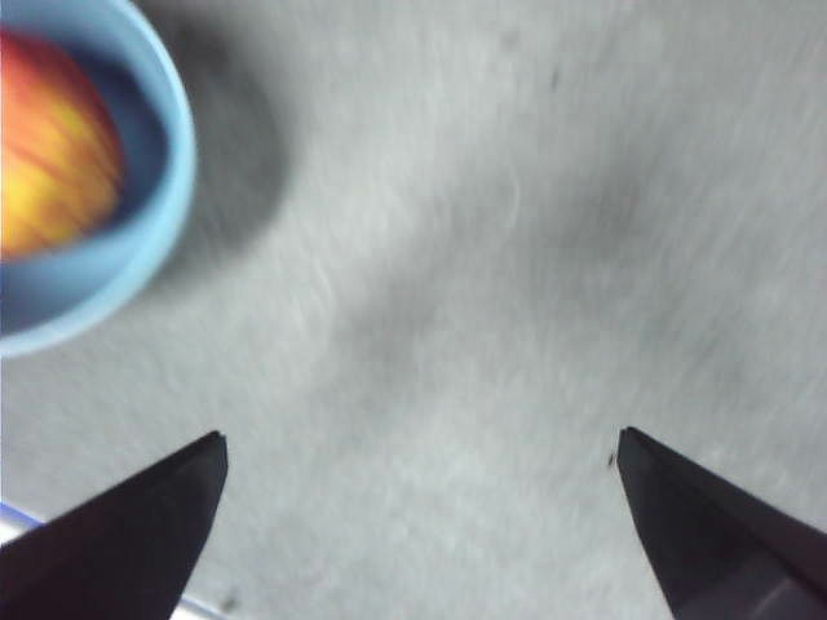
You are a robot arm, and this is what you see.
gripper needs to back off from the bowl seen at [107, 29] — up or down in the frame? Down
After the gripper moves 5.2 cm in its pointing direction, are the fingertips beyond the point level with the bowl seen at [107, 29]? No
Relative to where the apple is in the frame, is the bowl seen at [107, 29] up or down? Up
